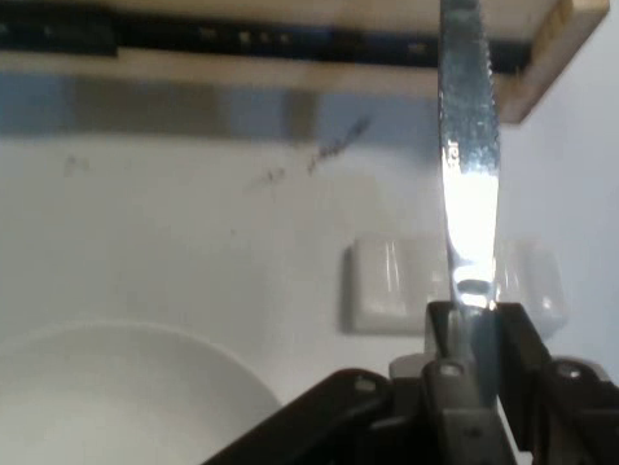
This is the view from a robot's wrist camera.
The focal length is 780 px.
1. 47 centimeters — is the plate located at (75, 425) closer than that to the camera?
yes
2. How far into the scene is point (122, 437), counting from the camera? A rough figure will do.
34 centimeters
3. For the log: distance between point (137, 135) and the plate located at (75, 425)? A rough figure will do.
14 centimeters
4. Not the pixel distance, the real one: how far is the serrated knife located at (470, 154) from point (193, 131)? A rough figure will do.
24 centimeters
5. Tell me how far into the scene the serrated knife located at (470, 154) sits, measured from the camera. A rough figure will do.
19 centimeters
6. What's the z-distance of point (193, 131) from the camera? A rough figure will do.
41 centimeters
